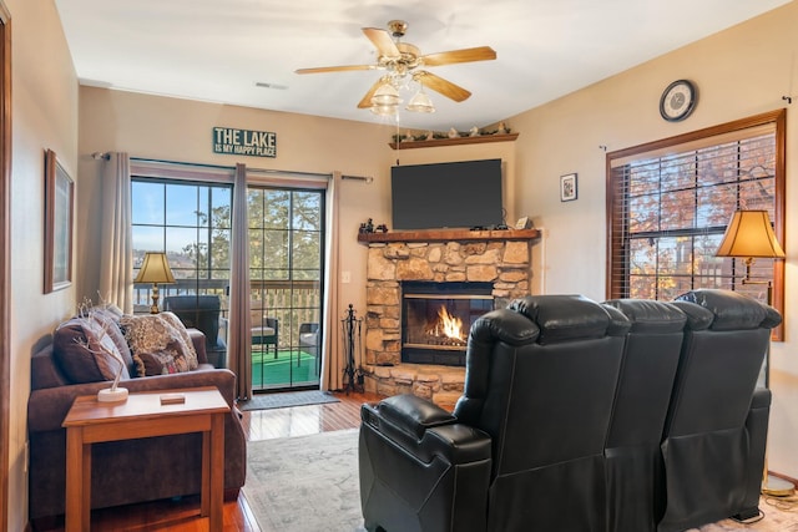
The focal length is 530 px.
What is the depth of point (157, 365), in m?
3.209
